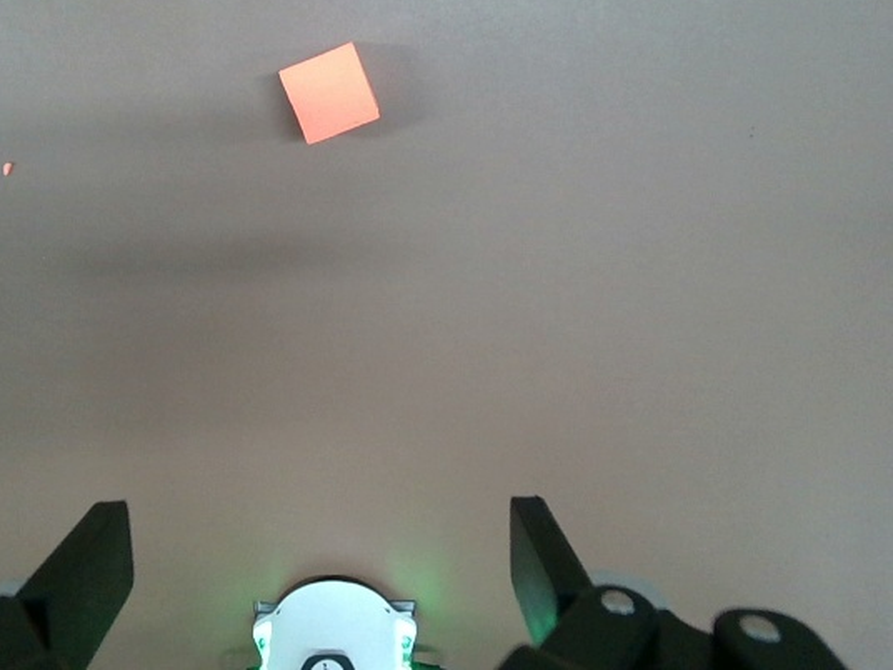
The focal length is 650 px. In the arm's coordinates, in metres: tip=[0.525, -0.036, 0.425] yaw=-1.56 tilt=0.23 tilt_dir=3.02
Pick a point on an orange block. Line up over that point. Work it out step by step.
Orange block: at (329, 92)
Where the gripper would land: (361, 174)
Gap right in the image ≈ -0.024 m
Gap up in the image ≈ 0.073 m
Image right, in the arm's axes = (cos(yaw), sin(yaw)) = (cos(-1.56), sin(-1.56)) = (0.011, -1.000)
Image up, in the arm's axes = (-sin(yaw), cos(yaw)) = (1.000, 0.011)
Move = gap right × image right + gap up × image up = -0.024 × (0.011, -1.000) + 0.073 × (1.000, 0.011) = (0.073, 0.025) m
New position = tip + move = (0.525, -0.036) + (0.073, 0.025) = (0.598, -0.011) m
Distance to move = √(0.073² + 0.025²) = 0.077 m
Lined up before moving (within 0.02 m)? 0.077 ≥ 0.02, so no
